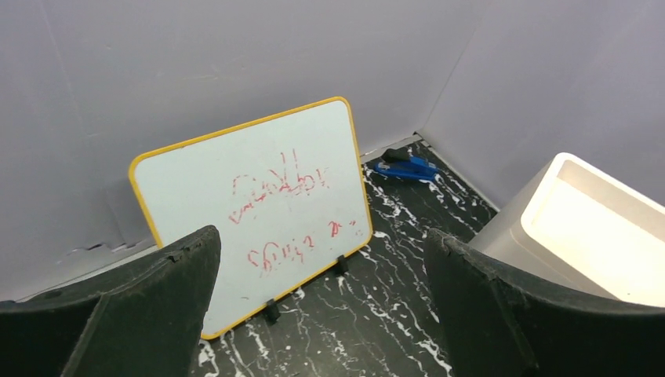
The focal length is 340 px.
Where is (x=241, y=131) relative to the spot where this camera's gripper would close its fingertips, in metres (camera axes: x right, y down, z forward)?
(-0.115, -0.100, 0.316)

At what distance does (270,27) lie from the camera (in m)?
0.456

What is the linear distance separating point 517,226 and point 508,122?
429 millimetres

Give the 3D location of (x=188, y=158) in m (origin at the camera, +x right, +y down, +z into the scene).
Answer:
(-0.175, -0.042, 0.429)

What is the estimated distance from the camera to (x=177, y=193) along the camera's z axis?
1.403ft

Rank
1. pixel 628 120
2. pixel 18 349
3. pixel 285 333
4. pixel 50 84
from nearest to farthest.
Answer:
pixel 18 349 < pixel 50 84 < pixel 285 333 < pixel 628 120

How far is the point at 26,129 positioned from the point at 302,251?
15.13 inches

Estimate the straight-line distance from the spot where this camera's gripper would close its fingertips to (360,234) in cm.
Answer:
49.4

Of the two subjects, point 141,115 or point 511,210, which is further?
point 511,210

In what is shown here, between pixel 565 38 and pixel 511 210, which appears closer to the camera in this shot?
pixel 511 210

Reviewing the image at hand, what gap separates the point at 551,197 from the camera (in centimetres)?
51.2

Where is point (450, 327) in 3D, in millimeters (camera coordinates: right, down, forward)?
(43, 47, 116)

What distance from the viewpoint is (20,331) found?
0.052 m

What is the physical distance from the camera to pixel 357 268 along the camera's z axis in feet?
2.099

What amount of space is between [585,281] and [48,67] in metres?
0.650

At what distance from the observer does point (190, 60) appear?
41.9cm

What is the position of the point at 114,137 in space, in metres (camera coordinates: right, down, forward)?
(-0.268, -0.069, 0.425)

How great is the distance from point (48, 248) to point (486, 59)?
35.65 inches

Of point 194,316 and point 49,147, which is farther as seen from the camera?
point 49,147

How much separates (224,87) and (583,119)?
0.687m

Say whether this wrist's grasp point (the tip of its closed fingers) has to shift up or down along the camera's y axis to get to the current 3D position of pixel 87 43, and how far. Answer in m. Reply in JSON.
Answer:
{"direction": "up", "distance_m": 0.168}

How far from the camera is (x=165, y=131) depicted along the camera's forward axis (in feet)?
1.536

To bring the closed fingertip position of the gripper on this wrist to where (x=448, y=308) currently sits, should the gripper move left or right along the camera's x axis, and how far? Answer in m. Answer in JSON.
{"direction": "right", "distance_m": 0.045}

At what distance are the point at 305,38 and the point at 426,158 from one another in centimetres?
51.2

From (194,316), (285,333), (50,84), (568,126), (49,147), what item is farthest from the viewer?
(568,126)

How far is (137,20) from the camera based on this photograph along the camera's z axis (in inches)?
13.89

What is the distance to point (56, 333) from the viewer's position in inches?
2.29
